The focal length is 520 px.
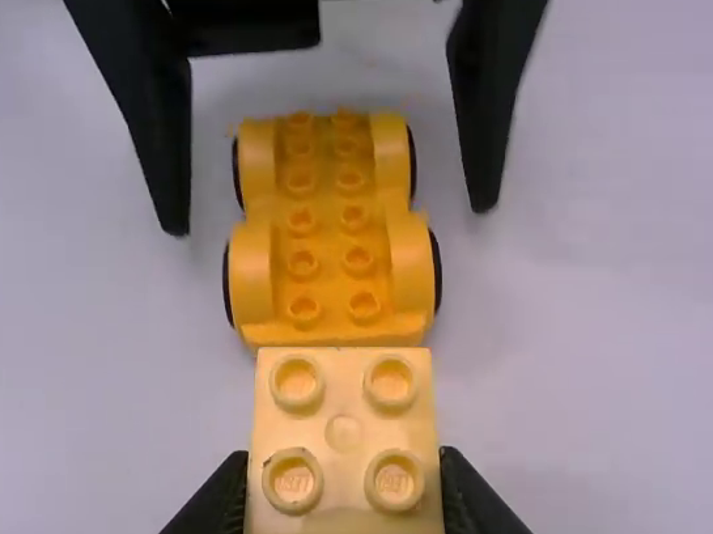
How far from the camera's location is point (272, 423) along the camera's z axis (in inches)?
3.35

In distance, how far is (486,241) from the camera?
18.1 cm

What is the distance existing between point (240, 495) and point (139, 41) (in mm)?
116

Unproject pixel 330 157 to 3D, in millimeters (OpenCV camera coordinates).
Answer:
(-9, -37, 175)

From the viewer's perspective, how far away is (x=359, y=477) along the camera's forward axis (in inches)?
3.17

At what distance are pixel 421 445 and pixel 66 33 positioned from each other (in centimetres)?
29.1

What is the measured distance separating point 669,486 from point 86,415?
16.0cm

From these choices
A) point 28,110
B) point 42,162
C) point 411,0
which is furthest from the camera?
point 411,0

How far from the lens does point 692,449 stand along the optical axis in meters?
0.14

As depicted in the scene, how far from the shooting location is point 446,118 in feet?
0.72

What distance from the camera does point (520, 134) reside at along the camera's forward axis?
215 millimetres

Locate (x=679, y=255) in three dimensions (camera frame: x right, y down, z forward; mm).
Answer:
(109, -4, 176)

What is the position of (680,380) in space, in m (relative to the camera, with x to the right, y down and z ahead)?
(0.094, 0.033, 0.149)

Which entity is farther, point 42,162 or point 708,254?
point 42,162

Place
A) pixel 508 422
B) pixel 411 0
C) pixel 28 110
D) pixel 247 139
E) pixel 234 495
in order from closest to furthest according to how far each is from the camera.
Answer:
1. pixel 234 495
2. pixel 508 422
3. pixel 247 139
4. pixel 28 110
5. pixel 411 0

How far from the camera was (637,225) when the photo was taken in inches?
7.26

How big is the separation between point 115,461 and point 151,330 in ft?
0.14

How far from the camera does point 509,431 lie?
14.0cm

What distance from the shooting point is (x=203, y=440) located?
139 millimetres

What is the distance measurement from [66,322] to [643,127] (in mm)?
232

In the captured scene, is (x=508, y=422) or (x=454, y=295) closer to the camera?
(x=508, y=422)

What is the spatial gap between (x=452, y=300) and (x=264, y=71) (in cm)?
14.8
